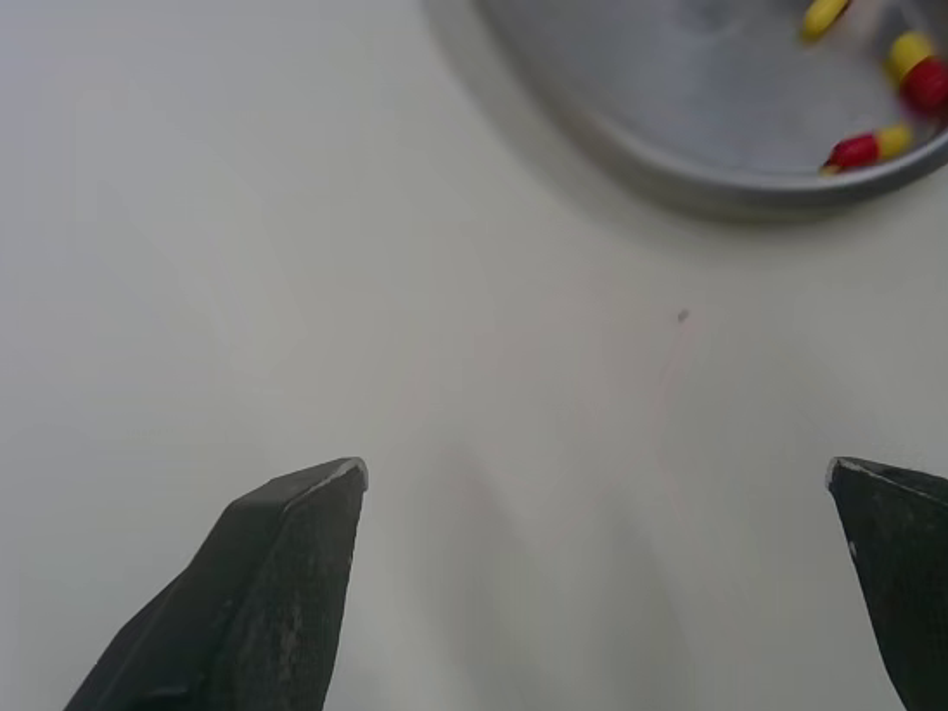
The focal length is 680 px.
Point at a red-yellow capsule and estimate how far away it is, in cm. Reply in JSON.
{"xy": [869, 147], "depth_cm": 17.0}
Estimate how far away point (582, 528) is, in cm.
16.0
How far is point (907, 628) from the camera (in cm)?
8.2
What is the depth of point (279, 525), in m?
0.070
